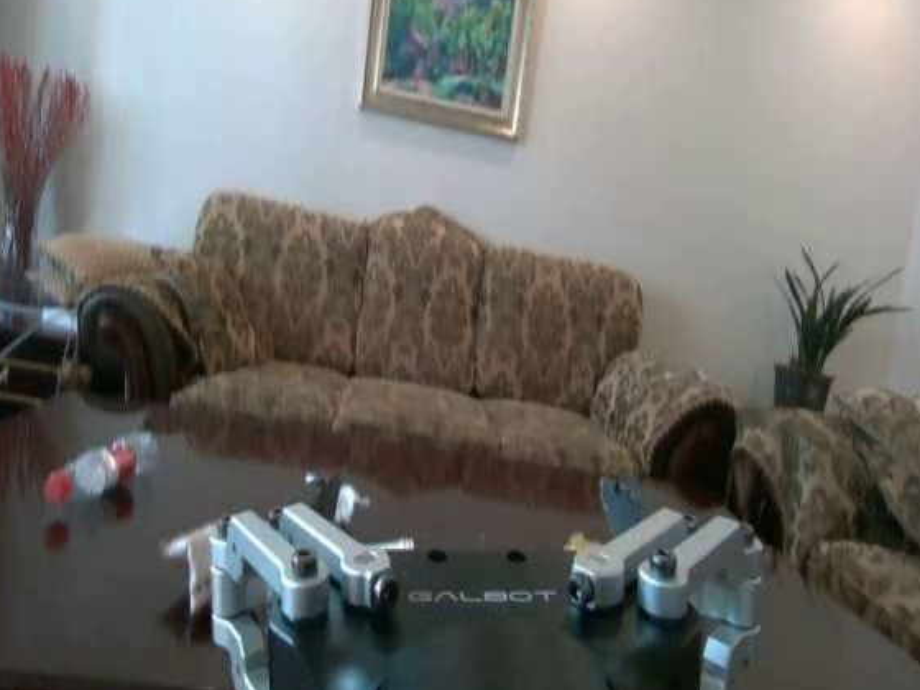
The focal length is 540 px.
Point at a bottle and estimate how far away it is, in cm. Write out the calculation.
Pixel: (101, 469)
Opposite edges: (45, 498), (155, 440)
Apparent size = sqrt((155 - 45)**2 + (498 - 440)**2) = 124 px
Real size ~ 20.1 cm
Depth = focal length * real size / apparent size = 540 * 20.1 / 124 = 87.5 cm
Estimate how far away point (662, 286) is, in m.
2.92
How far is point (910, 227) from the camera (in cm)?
298.9
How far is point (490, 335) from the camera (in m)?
2.50
